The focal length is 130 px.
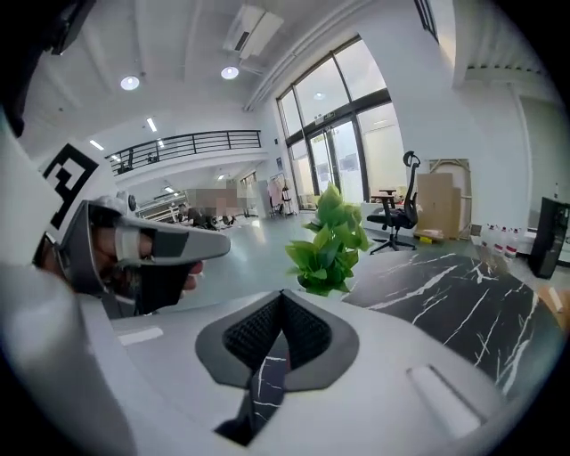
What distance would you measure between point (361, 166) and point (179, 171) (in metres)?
5.184

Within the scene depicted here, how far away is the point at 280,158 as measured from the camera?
164.85 inches

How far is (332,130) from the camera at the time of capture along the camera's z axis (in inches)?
116.99

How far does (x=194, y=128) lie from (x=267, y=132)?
8.100 ft

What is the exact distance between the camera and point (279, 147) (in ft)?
13.320

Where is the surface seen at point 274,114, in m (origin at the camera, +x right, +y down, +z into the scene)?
(-0.323, -3.694, 3.696)

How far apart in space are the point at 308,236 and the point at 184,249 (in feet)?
8.609

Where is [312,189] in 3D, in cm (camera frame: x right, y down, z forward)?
(88.5, -118.5, 418.6)

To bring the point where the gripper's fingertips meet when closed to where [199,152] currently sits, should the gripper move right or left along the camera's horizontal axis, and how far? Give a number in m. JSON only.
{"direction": "left", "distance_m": 2.739}

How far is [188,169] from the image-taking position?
356.7 cm

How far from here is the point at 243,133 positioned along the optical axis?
4185 mm

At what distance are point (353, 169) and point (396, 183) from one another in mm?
1084

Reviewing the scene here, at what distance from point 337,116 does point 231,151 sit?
135.27 inches

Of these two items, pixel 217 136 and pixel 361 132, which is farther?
pixel 217 136

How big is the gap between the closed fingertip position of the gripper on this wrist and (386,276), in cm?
39.3

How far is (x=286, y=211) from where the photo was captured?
4.512 metres

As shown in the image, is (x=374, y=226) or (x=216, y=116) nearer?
(x=374, y=226)

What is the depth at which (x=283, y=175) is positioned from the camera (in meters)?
4.303

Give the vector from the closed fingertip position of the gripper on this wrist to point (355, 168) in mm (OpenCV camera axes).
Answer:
(1741, -1452, 2807)

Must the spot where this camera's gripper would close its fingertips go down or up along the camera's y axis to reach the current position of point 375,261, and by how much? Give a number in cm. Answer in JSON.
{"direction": "down", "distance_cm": 7.1}

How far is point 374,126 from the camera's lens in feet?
7.245

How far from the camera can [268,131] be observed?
4136mm

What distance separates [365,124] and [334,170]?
1.395 m

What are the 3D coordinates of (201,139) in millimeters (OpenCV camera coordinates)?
(-2686, -2820, 3521)
